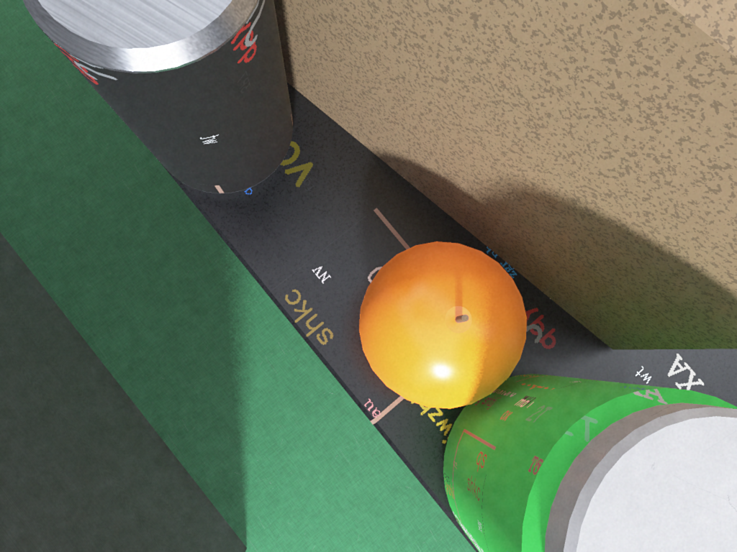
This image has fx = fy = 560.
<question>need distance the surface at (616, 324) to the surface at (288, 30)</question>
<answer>18.2 centimeters</answer>
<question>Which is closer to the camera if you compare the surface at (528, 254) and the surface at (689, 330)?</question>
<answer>the surface at (689, 330)</answer>
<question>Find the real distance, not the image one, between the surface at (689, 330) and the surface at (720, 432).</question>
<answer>7.2 centimeters</answer>
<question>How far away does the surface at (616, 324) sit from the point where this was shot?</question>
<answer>23.7 centimeters</answer>
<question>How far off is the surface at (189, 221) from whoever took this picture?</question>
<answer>105.5 centimeters</answer>
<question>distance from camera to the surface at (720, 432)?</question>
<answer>13.3 centimeters</answer>
